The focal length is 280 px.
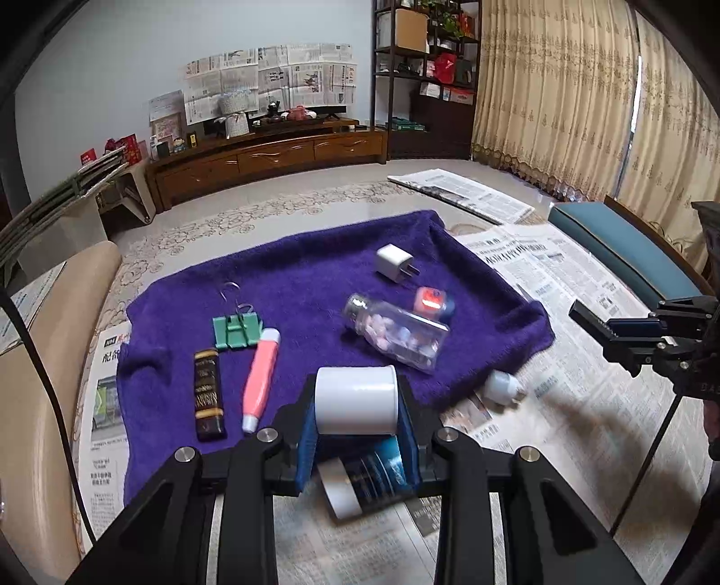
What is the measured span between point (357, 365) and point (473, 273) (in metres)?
0.15

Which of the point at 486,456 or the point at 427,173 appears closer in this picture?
the point at 486,456

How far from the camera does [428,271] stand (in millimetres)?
294

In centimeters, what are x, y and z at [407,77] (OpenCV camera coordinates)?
(43.9, -204.0, 171.4)

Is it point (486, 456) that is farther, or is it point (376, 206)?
point (376, 206)

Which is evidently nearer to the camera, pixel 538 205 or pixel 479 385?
pixel 479 385

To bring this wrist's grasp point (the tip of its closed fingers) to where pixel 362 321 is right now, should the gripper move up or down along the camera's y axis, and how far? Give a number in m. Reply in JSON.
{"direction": "up", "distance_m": 0.028}

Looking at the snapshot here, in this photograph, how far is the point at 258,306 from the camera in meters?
0.26

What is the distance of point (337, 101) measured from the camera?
165.4 centimetres

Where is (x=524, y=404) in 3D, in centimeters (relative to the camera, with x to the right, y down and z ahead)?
(13.7, 7.3, 18.6)

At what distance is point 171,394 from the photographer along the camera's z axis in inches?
6.98

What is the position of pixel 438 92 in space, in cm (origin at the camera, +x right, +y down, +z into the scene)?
(72.4, -195.5, 179.3)

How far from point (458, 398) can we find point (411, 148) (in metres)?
2.48

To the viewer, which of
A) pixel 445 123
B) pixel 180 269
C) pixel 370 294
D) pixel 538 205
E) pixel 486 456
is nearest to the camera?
pixel 486 456

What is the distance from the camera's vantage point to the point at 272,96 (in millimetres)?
1468

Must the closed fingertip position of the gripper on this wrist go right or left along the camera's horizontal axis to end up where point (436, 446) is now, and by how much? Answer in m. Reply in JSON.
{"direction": "right", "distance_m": 0.024}

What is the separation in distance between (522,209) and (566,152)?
6.579ft

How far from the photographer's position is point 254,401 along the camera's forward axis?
0.575ft

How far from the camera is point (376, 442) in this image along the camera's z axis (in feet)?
0.47

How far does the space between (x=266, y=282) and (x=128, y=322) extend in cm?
18.3

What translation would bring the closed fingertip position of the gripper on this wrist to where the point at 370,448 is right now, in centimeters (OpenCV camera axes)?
(0.8, 3.9, 0.8)

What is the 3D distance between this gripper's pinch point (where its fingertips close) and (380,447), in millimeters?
41

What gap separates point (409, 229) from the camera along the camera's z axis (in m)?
0.32

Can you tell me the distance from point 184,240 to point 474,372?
43.7 cm

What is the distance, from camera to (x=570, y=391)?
0.619ft

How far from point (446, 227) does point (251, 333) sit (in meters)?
0.31

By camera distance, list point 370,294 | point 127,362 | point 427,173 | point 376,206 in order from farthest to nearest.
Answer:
point 427,173, point 376,206, point 370,294, point 127,362
